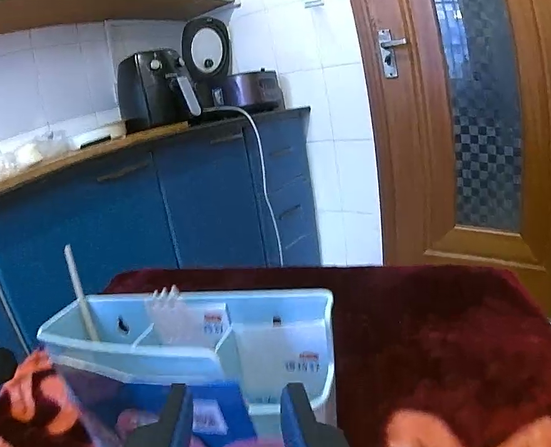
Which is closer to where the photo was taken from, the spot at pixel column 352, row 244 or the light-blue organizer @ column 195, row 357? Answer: Going with the light-blue organizer @ column 195, row 357.
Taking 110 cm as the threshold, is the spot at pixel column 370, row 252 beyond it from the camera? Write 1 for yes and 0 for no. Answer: 1
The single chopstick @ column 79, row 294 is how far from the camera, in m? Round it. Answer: Estimated at 0.26 m.
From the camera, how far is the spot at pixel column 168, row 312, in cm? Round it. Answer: I'd estimate 25 cm.
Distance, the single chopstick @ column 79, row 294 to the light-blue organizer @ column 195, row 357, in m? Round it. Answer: Looks like 0.14 m.
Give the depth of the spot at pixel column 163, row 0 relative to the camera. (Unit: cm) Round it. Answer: It's roughly 124 cm from the lens.
